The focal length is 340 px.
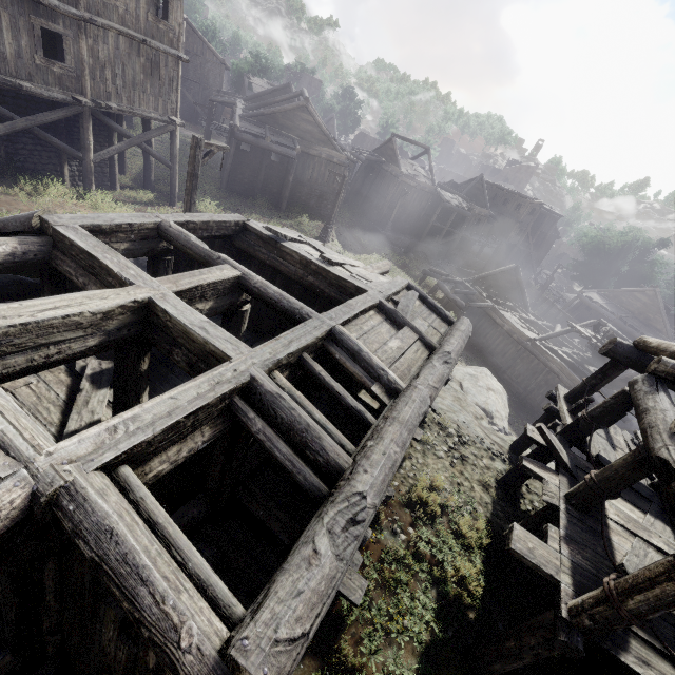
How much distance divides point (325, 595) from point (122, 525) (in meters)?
1.77

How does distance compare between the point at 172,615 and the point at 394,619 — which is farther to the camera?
the point at 394,619

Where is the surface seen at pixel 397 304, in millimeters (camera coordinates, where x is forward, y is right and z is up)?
(8758, 1546, 862)

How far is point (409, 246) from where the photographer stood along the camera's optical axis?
38.8 metres

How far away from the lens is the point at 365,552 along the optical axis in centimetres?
684

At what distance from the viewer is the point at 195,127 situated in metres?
45.7

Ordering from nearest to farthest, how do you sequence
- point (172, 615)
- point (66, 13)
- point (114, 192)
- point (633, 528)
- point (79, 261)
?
point (172, 615), point (79, 261), point (633, 528), point (66, 13), point (114, 192)

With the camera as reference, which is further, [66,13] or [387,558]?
[66,13]

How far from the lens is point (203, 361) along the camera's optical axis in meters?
4.92

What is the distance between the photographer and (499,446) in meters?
11.6

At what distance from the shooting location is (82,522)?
2.62 meters

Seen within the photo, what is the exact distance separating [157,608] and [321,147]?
30602 millimetres

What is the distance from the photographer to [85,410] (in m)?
6.43

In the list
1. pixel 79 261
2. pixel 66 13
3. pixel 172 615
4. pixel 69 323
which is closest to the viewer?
pixel 172 615

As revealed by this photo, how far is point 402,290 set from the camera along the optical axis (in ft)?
31.6

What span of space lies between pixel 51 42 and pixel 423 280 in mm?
28576

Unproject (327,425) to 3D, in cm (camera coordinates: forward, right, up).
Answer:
(480, -14, -125)

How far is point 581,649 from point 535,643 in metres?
0.83

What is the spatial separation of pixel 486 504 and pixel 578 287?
3496 inches

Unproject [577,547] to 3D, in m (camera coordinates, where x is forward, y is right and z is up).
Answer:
(5.57, 3.96, -3.48)

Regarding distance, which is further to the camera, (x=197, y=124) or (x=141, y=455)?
(x=197, y=124)

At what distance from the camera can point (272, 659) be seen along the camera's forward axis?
7.89 ft

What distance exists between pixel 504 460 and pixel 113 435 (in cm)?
1109
